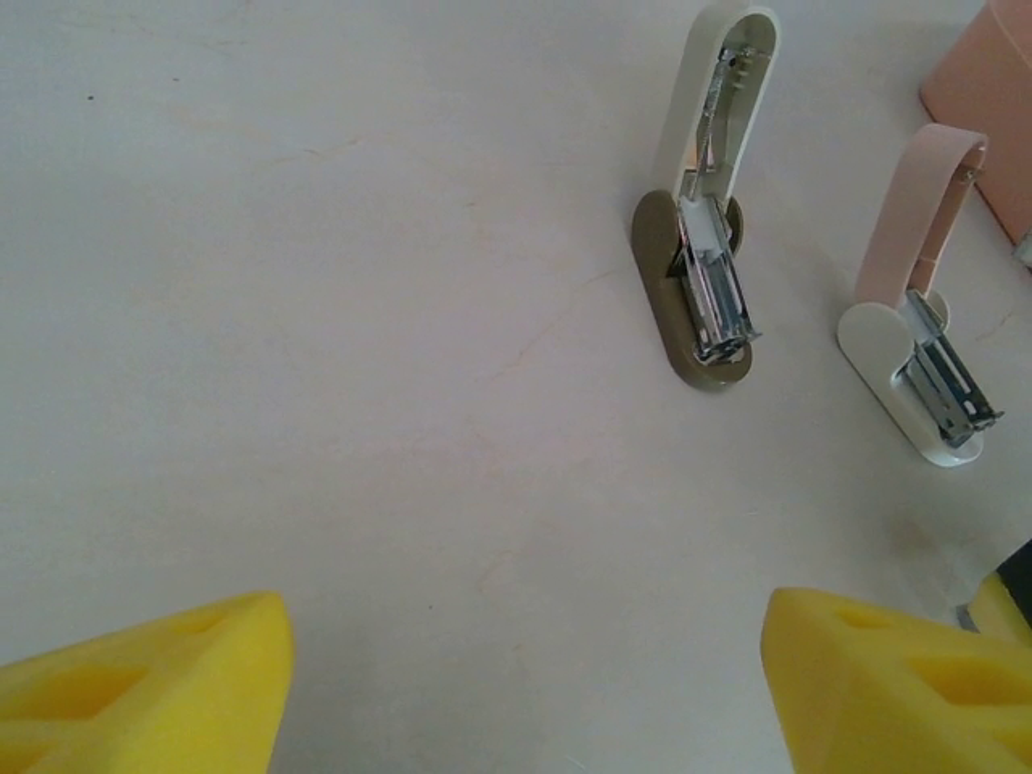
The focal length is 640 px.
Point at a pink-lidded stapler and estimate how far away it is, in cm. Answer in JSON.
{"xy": [894, 339], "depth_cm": 21.0}
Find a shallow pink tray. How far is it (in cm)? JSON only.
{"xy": [979, 87], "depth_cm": 28.3}
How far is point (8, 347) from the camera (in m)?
0.15
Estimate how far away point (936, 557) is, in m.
0.20
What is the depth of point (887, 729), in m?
0.06
